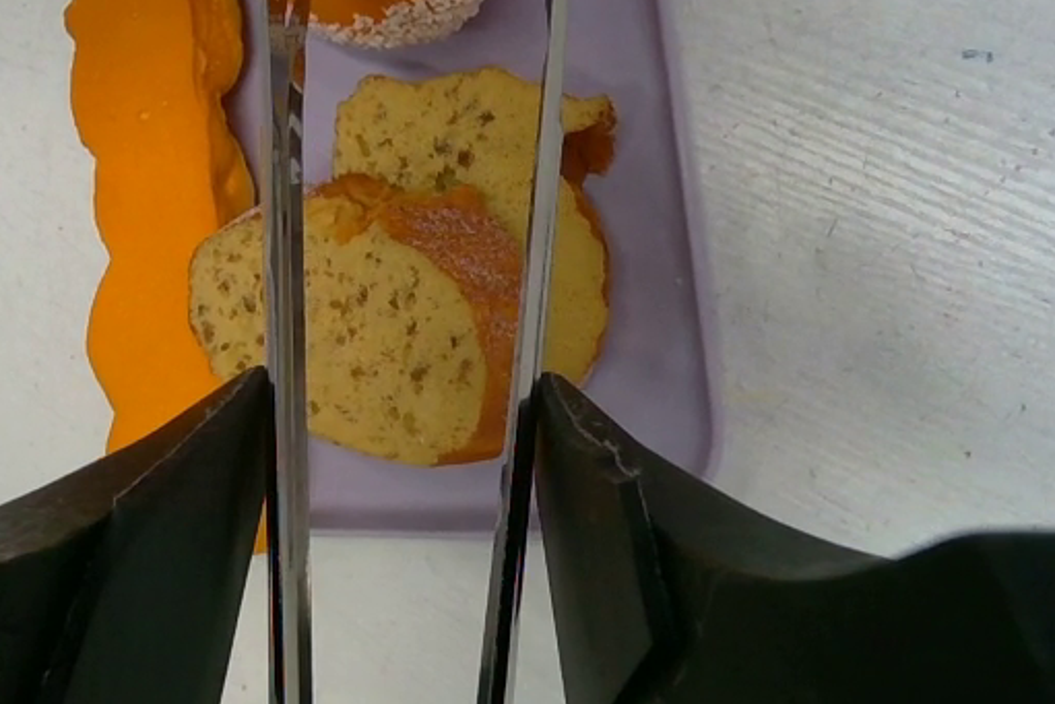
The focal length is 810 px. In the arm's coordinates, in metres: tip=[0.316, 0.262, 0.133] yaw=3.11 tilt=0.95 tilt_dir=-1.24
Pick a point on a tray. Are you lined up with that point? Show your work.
Tray: at (649, 378)
Spot straight below the gripper: (551, 357)
Offset right in the image ~ 0.022 m
Offset up in the image ~ -0.007 m
Image right, in the arm's axes = (cos(yaw), sin(yaw)) = (cos(3.11), sin(3.11)) = (-1.000, 0.032)
Image up, in the arm's axes = (-sin(yaw), cos(yaw)) = (-0.032, -1.000)
Move = offset right * image right + offset up * image up = 0.022 * (-1.000, 0.032) + (-0.007) * (-0.032, -1.000) = (-0.022, 0.008) m
Goal = tip + move = (0.316, 0.262) + (-0.022, 0.008) = (0.294, 0.270) m
Length of the move = sqrt((-0.022)**2 + 0.008**2) = 0.023 m
Lined up (within 0.02 m)? 0.023 >= 0.02, so no
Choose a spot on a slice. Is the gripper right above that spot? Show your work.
Slice: at (409, 271)
Spot straight below the gripper: (551, 357)
Offset right in the image ~ -0.032 m
Offset up in the image ~ 0.024 m
Image right, in the arm's axes = (cos(yaw), sin(yaw)) = (cos(3.11), sin(3.11)) = (-1.000, 0.032)
Image up, in the arm's axes = (-sin(yaw), cos(yaw)) = (-0.032, -1.000)
Move = offset right * image right + offset up * image up = -0.032 * (-1.000, 0.032) + 0.024 * (-0.032, -1.000) = (0.031, -0.025) m
Goal = tip + move = (0.316, 0.262) + (0.031, -0.025) = (0.347, 0.237) m
Length of the move = sqrt(0.031**2 + (-0.025)**2) = 0.040 m
Lined up (within 0.02 m)? 0.040 >= 0.02, so no
